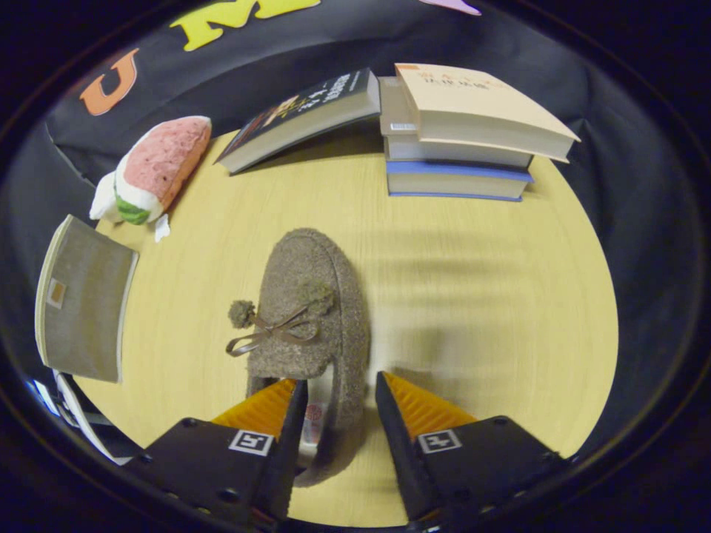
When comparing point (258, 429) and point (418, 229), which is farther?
point (418, 229)

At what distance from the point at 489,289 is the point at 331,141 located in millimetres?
318

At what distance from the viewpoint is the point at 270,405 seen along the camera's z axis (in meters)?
0.094

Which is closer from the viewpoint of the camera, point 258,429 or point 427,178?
point 258,429

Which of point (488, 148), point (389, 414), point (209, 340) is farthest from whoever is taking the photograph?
point (209, 340)

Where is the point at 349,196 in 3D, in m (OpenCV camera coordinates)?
(-0.007, -0.090, 0.259)

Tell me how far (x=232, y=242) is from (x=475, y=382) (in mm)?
303

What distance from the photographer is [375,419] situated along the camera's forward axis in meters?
0.156

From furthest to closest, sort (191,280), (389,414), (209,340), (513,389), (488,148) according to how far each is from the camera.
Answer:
(191,280) → (209,340) → (488,148) → (513,389) → (389,414)

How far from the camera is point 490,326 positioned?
0.176m

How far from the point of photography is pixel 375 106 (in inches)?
7.98

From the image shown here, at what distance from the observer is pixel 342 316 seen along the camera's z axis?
154 millimetres

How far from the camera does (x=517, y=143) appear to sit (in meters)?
0.154

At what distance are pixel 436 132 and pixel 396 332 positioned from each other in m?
0.201

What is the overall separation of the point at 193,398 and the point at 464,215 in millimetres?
377

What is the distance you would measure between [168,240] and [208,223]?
94mm

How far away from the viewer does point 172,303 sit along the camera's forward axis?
0.774 feet

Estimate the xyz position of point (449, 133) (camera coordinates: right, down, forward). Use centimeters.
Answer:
(8.4, -13.5, 16.7)

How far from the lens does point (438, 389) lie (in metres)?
0.160

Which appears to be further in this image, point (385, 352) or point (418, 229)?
point (418, 229)

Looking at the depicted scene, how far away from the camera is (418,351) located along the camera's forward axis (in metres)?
0.178

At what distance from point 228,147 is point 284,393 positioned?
0.412 metres

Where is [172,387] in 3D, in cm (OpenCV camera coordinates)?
(-22.1, 16.8, 18.5)
